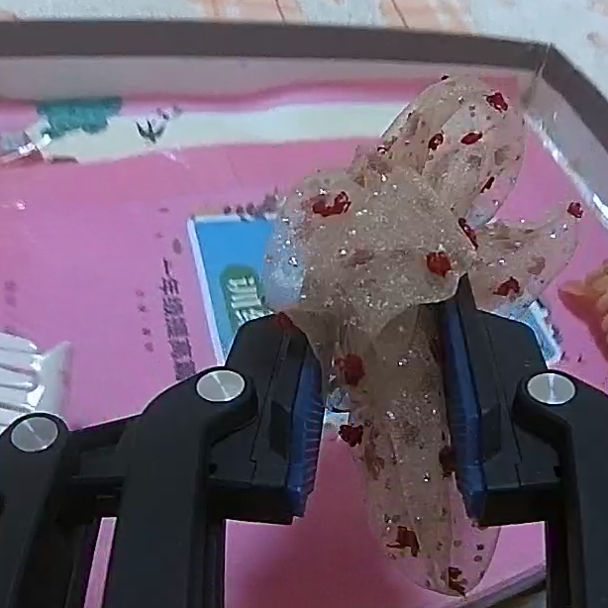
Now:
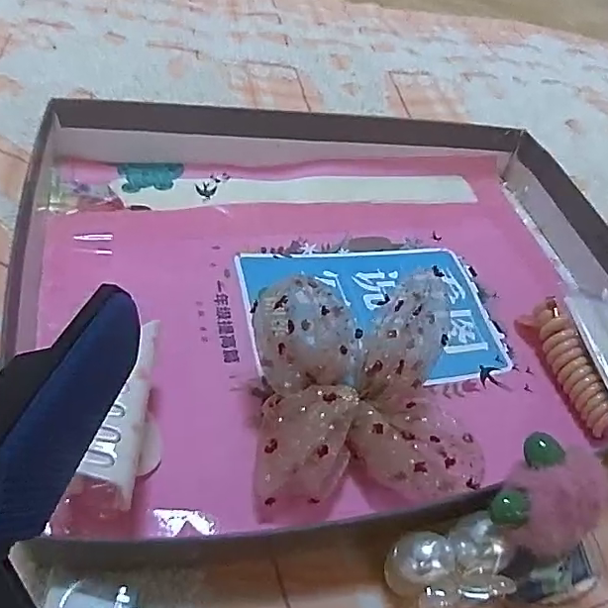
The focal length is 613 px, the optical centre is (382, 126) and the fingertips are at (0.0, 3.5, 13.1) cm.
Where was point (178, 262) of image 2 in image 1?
[113, 234]
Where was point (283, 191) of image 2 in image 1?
[252, 126]
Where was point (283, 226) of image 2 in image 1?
[253, 175]
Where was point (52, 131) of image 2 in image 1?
out of view
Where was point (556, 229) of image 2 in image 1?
[594, 165]
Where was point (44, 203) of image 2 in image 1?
out of view
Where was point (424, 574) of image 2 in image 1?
out of view
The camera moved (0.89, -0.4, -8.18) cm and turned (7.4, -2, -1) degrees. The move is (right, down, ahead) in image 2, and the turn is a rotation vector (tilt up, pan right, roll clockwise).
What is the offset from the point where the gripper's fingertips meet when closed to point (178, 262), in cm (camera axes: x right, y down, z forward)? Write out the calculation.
Same point in image 1: (113, 234)
Lens distortion: too large to triangulate
Depth by eye ≈ 27.3 cm
Right of the camera ≈ -9.6 cm
Down from the camera ≈ 6.5 cm
Offset = (right, down, depth) - fingertips = (-9.6, 6.5, 27.3) - (0.0, 3.5, 13.1) = (-9.6, 3.0, 14.2) cm
Between the fingers? no
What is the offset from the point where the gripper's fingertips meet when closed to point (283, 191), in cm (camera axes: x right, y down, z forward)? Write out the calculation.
Same point in image 1: (252, 126)
Lens distortion: too large to triangulate
Depth by eye ≈ 34.2 cm
Right of the camera = (x - centre x) · depth / focal length = (283 - 382) · 34.2 / 613 = -5.5 cm
Down from the camera = (y - centre y) · depth / focal length = (191 - 126) · 34.2 / 613 = 3.6 cm
Offset = (right, down, depth) - fingertips = (-5.5, 3.6, 34.2) - (0.0, 3.5, 13.1) = (-5.5, 0.1, 21.1) cm
Between the fingers? no
